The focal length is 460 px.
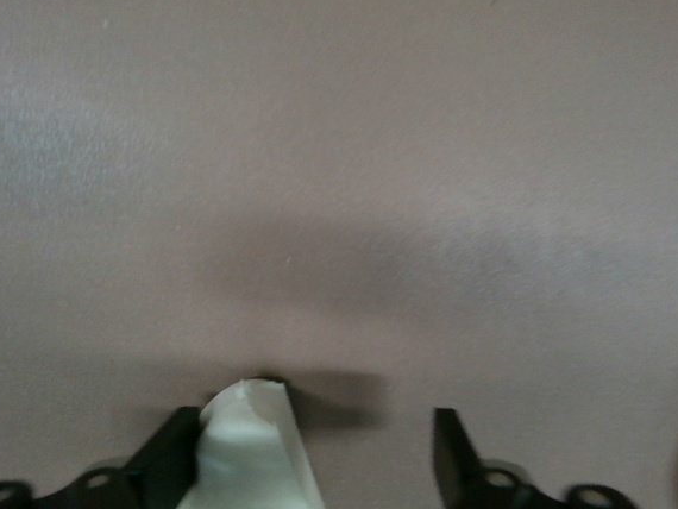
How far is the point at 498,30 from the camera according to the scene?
6.39 inches

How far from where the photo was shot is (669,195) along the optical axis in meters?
0.18

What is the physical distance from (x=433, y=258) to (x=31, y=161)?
13.4 centimetres

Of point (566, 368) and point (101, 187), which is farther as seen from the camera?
point (566, 368)

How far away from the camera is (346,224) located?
16.0 centimetres

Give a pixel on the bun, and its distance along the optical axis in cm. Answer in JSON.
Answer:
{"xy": [253, 469], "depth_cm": 12.9}

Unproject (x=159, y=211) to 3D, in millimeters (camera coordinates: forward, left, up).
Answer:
(149, 58, 14)

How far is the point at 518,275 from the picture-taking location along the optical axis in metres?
0.17

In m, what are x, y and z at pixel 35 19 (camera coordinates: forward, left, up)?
(0.138, 0.090, 0.069)

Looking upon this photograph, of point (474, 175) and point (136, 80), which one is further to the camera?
point (474, 175)

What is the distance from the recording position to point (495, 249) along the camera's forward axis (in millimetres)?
170

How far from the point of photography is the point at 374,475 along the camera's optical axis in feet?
0.56

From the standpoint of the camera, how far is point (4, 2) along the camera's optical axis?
0.448ft

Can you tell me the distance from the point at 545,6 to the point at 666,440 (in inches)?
7.22

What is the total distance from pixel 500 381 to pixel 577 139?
3.78 inches

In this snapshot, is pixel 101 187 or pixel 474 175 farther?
pixel 474 175

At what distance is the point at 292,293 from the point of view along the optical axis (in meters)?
0.16

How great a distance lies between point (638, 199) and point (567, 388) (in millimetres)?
80
